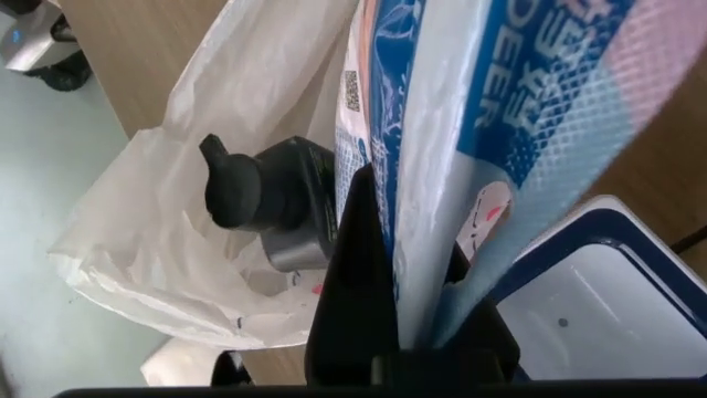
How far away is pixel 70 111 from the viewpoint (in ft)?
4.657

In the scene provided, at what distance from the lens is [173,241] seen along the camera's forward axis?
26.0 centimetres

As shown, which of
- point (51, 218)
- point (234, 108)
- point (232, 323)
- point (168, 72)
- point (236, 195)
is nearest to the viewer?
point (236, 195)

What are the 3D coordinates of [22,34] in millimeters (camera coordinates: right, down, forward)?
(-1202, -592, 1309)

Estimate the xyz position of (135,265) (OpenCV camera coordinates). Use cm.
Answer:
(-13.9, 4.4, 22.9)

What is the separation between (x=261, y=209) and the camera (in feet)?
0.460

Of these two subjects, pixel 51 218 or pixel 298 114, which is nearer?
pixel 298 114

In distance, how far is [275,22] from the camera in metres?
0.226

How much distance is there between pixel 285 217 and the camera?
0.507 ft

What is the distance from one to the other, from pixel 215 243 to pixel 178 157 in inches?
2.82

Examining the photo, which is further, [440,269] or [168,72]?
[168,72]

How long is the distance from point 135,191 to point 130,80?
177 mm

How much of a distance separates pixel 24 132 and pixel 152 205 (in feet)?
5.519

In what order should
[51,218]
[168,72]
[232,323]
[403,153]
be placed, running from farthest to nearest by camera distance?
[51,218] → [168,72] → [232,323] → [403,153]

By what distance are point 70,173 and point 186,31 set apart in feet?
4.416

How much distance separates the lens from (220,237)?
11.20 inches

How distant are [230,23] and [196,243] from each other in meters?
0.157

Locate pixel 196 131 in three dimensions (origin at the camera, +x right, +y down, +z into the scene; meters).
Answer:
(-0.111, -0.047, 0.256)

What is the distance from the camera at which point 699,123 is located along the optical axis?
0.677 feet

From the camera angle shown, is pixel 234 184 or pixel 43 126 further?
pixel 43 126

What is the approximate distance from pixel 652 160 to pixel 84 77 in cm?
181.3

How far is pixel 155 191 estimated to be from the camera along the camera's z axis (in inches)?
9.91

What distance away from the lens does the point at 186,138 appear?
257 millimetres
